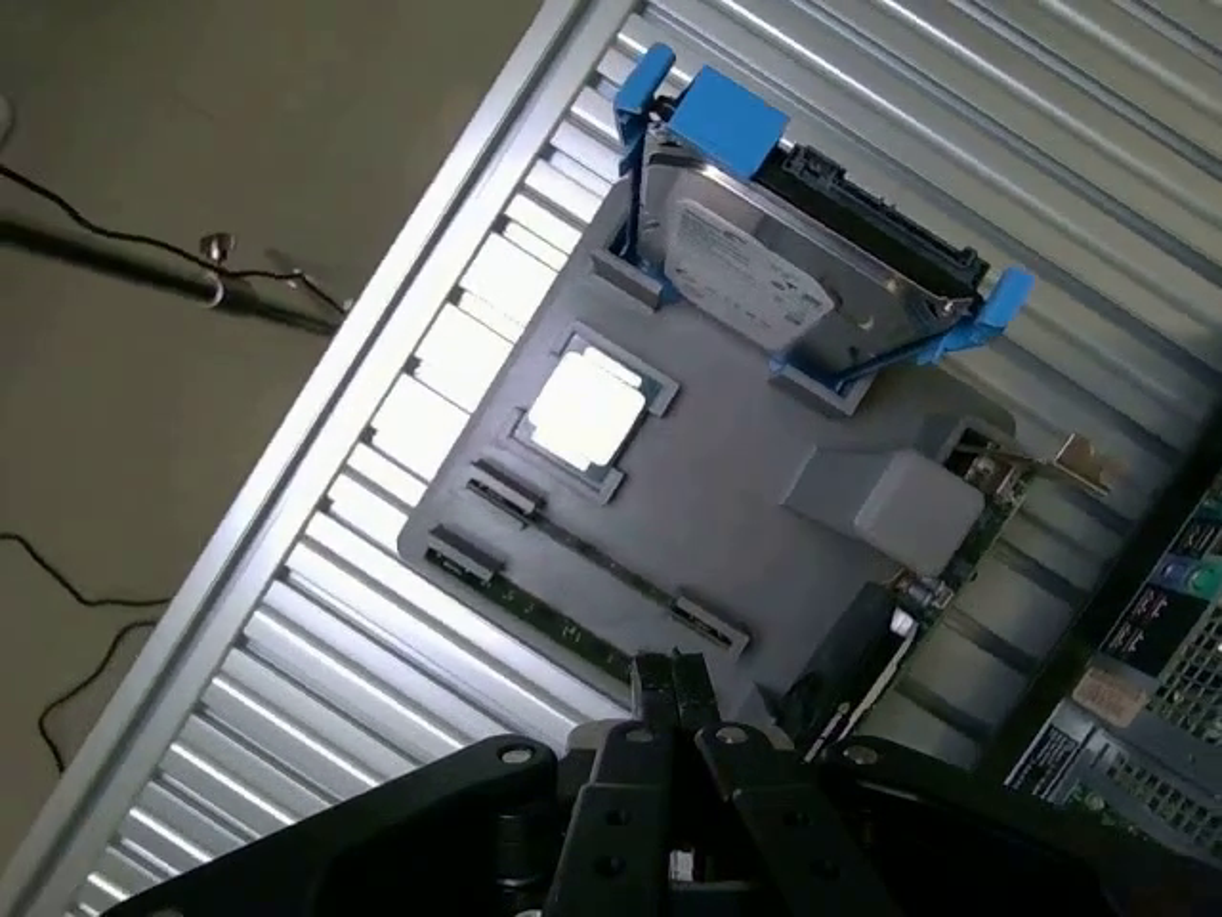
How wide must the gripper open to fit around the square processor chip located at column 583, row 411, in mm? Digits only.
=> 43
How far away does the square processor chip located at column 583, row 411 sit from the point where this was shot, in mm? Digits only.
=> 333
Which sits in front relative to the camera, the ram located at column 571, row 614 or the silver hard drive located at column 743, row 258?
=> silver hard drive
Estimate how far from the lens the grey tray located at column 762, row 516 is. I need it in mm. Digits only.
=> 346
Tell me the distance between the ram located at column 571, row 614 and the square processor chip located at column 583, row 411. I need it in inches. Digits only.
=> 3.7
